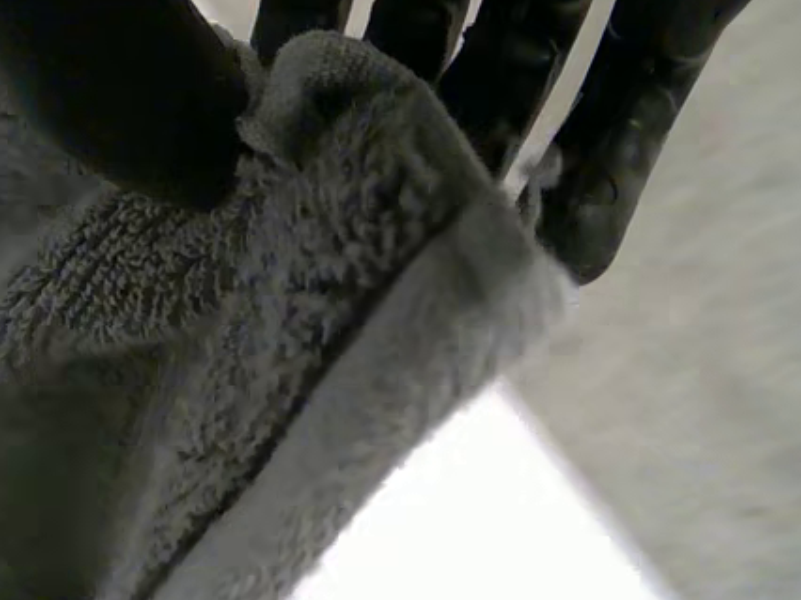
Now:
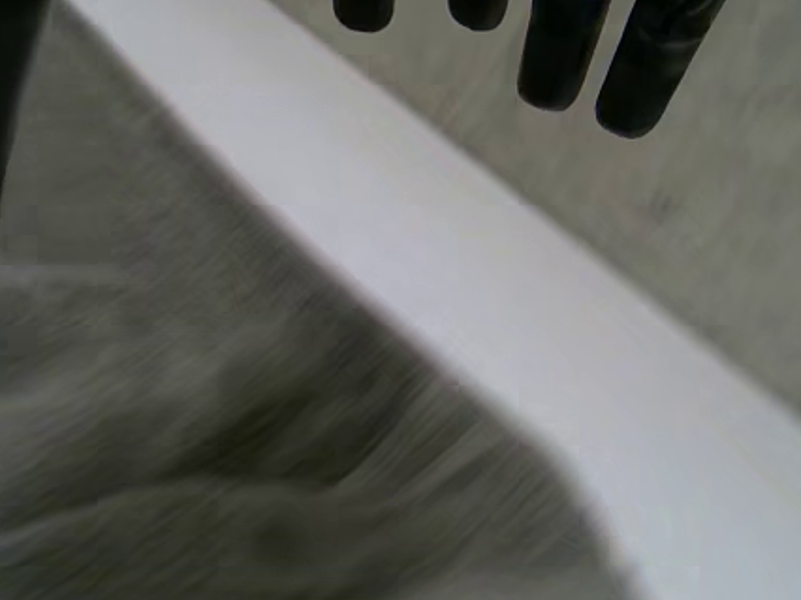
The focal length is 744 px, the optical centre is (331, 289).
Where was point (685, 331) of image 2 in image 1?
[563, 467]
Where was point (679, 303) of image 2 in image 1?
[563, 439]
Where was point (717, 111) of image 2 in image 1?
[628, 272]
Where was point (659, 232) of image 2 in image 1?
[557, 369]
